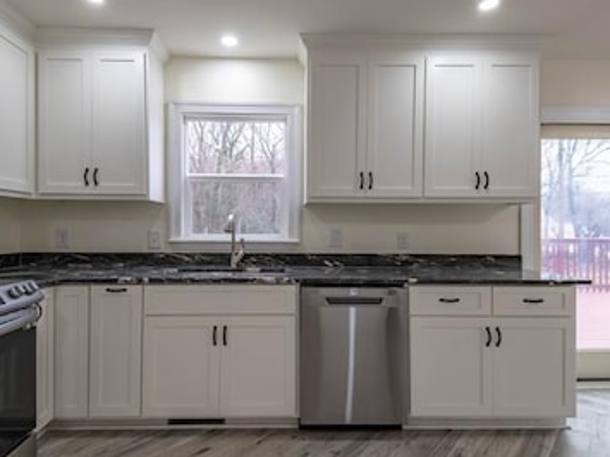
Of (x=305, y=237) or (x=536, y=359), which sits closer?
(x=536, y=359)

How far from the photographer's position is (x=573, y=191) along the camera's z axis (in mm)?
3885

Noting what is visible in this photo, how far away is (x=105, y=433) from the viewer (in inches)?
113

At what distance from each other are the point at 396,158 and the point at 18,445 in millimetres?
2656

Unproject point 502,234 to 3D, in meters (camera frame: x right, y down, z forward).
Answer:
(1.44, 0.05, 3.75)

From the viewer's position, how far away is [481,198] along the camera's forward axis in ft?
11.0

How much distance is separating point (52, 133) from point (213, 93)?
44.9 inches

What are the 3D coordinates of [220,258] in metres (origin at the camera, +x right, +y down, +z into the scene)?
(-0.62, 0.22, 3.59)

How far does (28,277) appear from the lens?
2727 mm

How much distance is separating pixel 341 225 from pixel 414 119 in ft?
2.94

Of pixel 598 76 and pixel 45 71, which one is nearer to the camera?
pixel 45 71

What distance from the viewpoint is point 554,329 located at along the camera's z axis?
9.82 feet

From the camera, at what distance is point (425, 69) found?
3313 millimetres

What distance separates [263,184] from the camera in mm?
3691

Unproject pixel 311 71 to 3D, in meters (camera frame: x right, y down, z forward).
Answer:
(0.04, -1.02, 3.28)

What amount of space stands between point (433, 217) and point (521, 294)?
3.01 ft

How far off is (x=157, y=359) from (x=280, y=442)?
2.78ft

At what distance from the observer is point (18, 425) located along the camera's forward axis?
2304 mm

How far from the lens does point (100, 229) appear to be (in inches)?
139

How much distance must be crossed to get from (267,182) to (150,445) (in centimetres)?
191

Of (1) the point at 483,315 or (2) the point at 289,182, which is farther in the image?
(2) the point at 289,182
